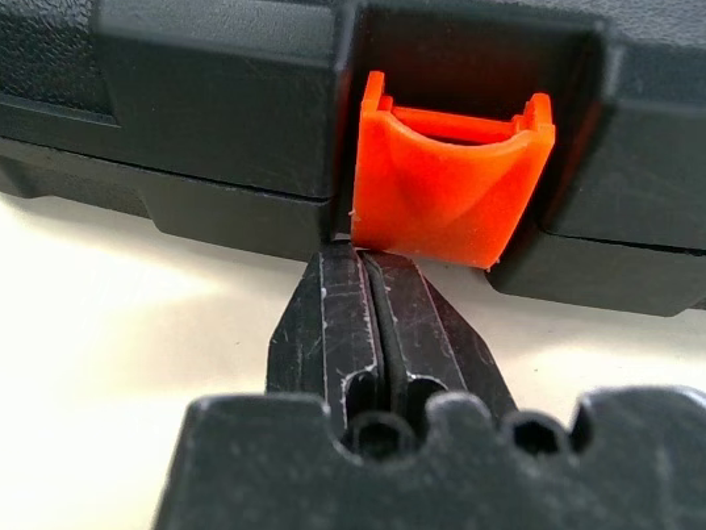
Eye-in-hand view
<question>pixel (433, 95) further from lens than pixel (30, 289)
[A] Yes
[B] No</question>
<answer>B</answer>
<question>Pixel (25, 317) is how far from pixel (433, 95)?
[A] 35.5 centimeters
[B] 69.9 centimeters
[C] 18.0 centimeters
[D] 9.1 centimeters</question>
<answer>D</answer>
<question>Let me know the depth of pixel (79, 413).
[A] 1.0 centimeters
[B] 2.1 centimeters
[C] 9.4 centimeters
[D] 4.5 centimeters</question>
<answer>C</answer>
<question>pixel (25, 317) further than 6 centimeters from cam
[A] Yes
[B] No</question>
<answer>A</answer>
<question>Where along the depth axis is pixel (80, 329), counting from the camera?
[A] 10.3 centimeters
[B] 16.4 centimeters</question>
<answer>A</answer>
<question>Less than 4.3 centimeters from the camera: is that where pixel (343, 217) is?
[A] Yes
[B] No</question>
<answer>B</answer>
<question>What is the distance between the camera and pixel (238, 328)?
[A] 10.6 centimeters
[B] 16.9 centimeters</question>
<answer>A</answer>
